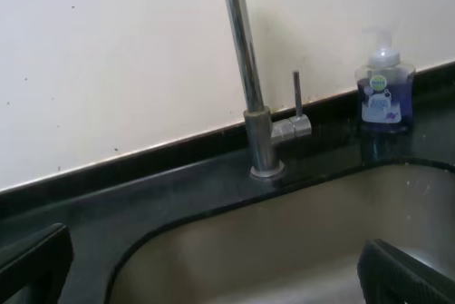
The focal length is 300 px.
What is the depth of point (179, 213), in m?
0.411
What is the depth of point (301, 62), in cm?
53.1
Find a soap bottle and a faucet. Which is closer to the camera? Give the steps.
Soap bottle: at (384, 77), depth ≈ 47.0 cm
Faucet: at (267, 134), depth ≈ 42.2 cm
Comparison: 42.2 < 47.0
Closer: faucet
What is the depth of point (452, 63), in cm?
58.0
